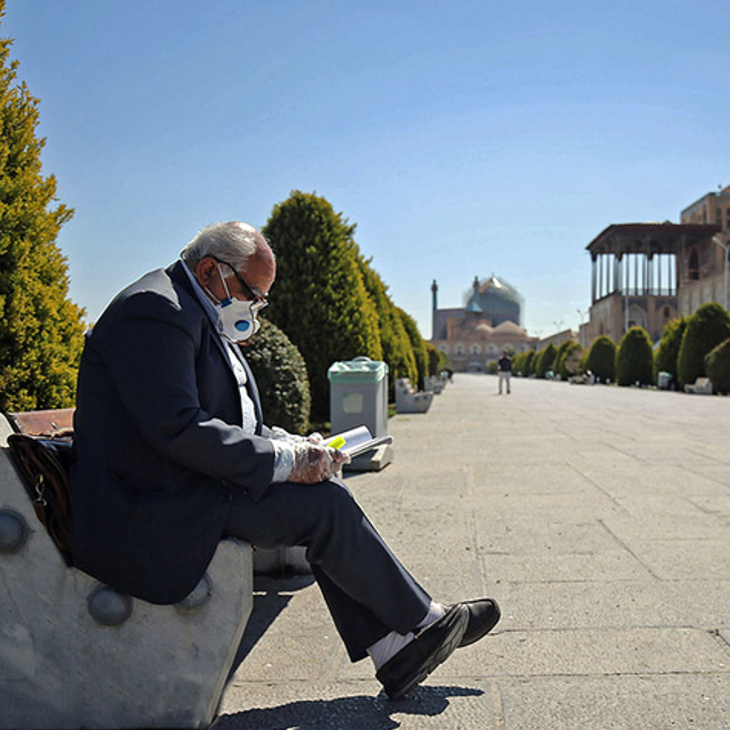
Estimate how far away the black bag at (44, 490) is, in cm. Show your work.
Edges: (67, 433), (67, 564)
Real span ≈ 32.9 cm
Apparent span = 564 - 433 = 131 px
Focal length ≈ 820 px
Depth = focal length · real span / apparent span = 820 · 32.9 / 131 = 205.9 cm
